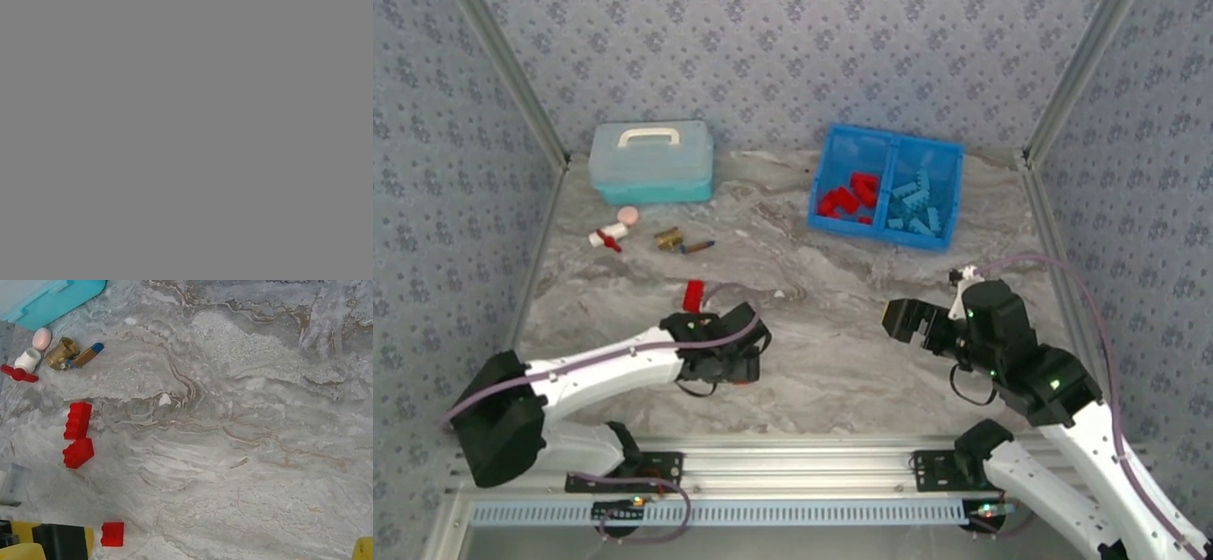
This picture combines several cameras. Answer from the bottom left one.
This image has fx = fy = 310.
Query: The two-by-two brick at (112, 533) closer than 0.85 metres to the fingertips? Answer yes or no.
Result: yes
